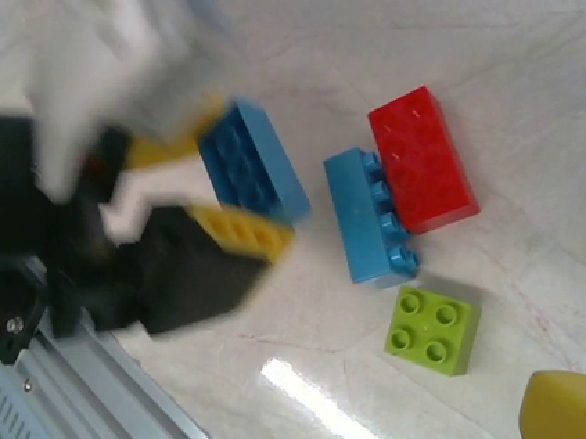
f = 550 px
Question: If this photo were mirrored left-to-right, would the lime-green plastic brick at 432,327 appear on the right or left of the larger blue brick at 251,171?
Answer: left

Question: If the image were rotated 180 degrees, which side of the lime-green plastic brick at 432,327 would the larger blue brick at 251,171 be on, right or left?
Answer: right

